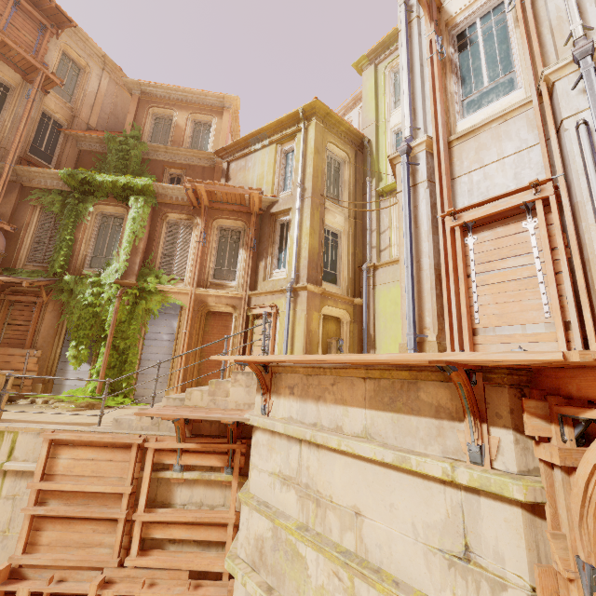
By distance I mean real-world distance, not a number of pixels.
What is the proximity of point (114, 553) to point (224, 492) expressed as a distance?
6.94 ft

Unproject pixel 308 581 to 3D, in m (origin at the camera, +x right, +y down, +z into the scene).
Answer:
(0.14, 3.59, 3.77)

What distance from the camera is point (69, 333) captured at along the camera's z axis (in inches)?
448

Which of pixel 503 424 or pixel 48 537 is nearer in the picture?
pixel 503 424

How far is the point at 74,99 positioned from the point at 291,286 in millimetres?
16595

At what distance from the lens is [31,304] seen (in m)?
11.8

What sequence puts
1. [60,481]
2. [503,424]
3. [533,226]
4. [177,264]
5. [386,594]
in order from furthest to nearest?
1. [177,264]
2. [60,481]
3. [533,226]
4. [386,594]
5. [503,424]

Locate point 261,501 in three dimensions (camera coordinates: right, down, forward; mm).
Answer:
(-587, 3249, 4758)

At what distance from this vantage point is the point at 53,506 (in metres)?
5.67

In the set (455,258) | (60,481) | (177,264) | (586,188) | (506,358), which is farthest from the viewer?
(177,264)

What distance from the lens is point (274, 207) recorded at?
44.5 ft

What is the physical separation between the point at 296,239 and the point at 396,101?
31.8ft

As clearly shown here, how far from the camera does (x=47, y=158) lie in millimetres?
15086

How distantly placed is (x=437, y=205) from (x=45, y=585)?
9.77 meters

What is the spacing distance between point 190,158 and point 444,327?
16.4 m

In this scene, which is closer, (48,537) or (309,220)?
(48,537)

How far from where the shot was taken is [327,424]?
4172mm

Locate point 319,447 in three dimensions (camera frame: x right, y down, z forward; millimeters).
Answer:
(307, 2098, 4184)

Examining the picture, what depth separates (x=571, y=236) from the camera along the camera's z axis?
13.5 ft

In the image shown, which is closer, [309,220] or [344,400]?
[344,400]

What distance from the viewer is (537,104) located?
4781 millimetres

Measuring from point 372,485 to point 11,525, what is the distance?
707 centimetres

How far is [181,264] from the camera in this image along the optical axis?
13031 mm
